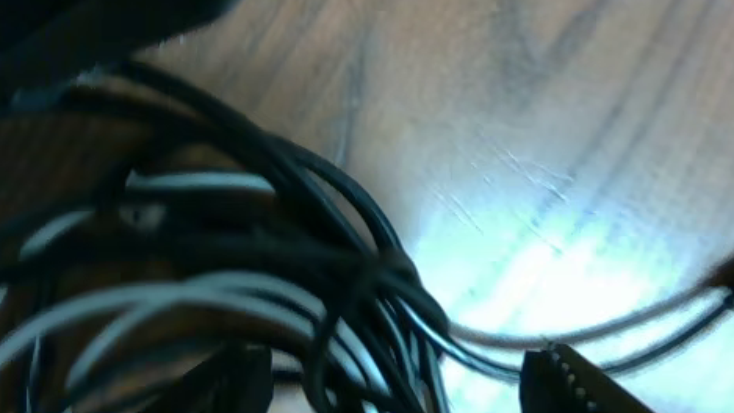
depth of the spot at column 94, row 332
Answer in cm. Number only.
13.4

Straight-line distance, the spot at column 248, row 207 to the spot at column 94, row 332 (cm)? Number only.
5.0

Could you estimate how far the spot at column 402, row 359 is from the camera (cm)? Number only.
13.9

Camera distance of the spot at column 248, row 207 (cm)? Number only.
13.6

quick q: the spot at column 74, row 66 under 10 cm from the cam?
Yep

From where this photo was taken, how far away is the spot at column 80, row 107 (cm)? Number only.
12.8

